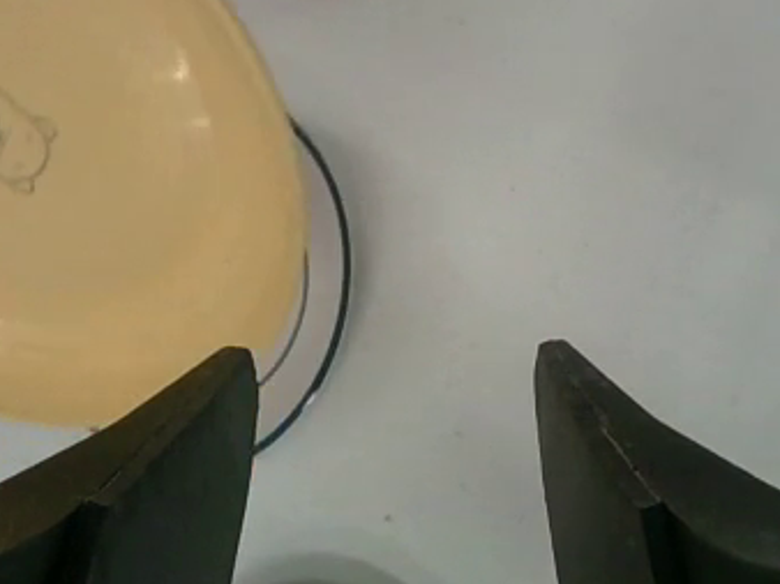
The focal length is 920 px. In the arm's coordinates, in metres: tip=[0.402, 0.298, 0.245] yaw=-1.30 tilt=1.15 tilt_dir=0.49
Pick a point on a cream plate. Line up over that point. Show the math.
Cream plate: at (56, 208)
Where the gripper would land: (669, 408)
Error right in the picture ≈ -0.139 m
Error up in the picture ≈ 0.055 m
Picture right, in the arm's axes = (cos(yaw), sin(yaw)) = (cos(-1.30), sin(-1.30)) = (0.267, -0.964)
Picture up, in the arm's axes = (-sin(yaw), cos(yaw)) = (0.964, 0.267)
Move = error right × picture right + error up × picture up = -0.139 × (0.267, -0.964) + 0.055 × (0.964, 0.267) = (0.016, 0.149) m
Target = tip + move = (0.402, 0.298) + (0.016, 0.149) = (0.418, 0.447) m
Length of the move = √(0.016² + 0.149²) = 0.150 m
Lined up before the move (within 0.02 m)? 0.150 ≥ 0.02, so no
